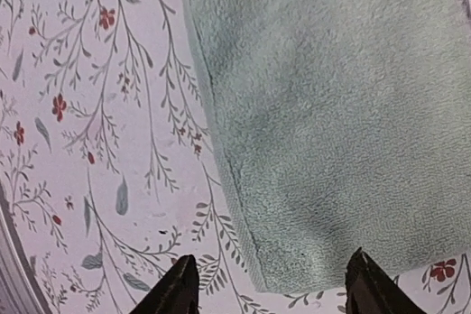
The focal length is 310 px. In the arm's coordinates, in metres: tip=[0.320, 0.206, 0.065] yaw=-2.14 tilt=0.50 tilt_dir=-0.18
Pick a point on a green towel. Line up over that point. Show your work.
Green towel: pixel (350, 102)
Going straight down, the gripper lands at: (294, 218)
Gap right in the image: about 0.028 m
Gap up in the image: about 0.057 m
Image right, in the arm's axes = (cos(yaw), sin(yaw)) = (cos(-2.14), sin(-2.14)) = (-0.539, -0.842)
Image up, in the arm's axes = (-sin(yaw), cos(yaw)) = (0.842, -0.539)
Move = gap right * image right + gap up * image up = 0.028 * (-0.539, -0.842) + 0.057 * (0.842, -0.539) = (0.033, -0.054) m
New position = tip + move = (0.320, 0.206) + (0.033, -0.054) = (0.353, 0.152) m
Length of the move = sqrt(0.033^2 + (-0.054)^2) = 0.063 m
Lined up before moving (within 0.02 m)? 0.063 >= 0.02, so no
